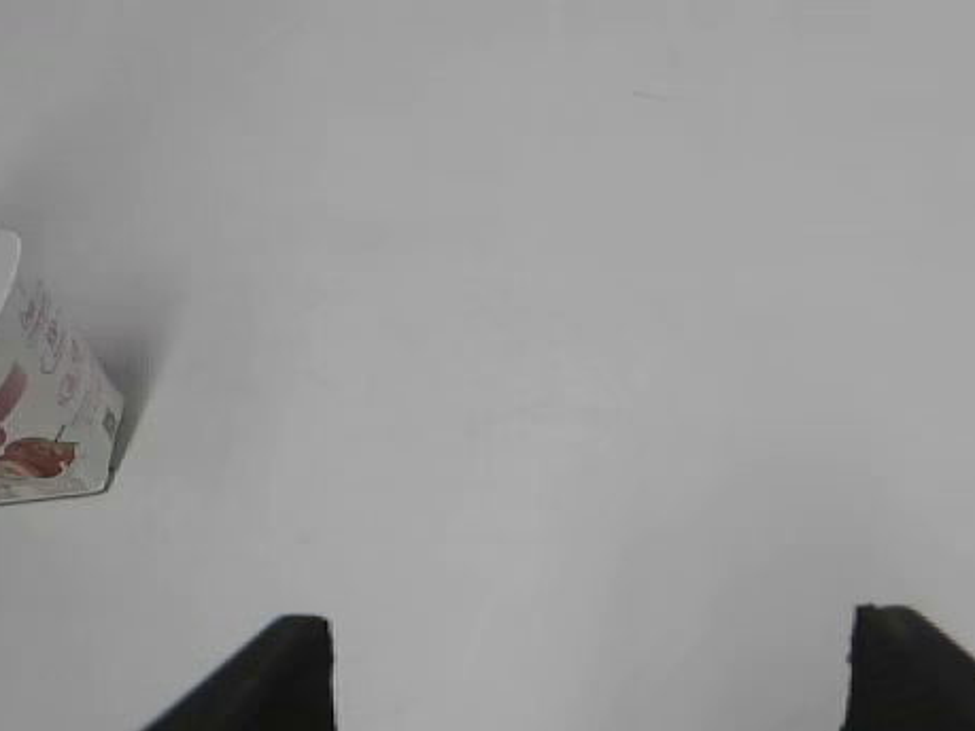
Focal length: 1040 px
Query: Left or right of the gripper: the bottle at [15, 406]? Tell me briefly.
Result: My answer: left.
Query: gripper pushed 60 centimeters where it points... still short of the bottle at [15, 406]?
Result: No.
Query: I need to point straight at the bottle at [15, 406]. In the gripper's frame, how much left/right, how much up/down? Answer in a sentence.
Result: You'd move 20.5 centimeters to the left and 6.4 centimeters down.
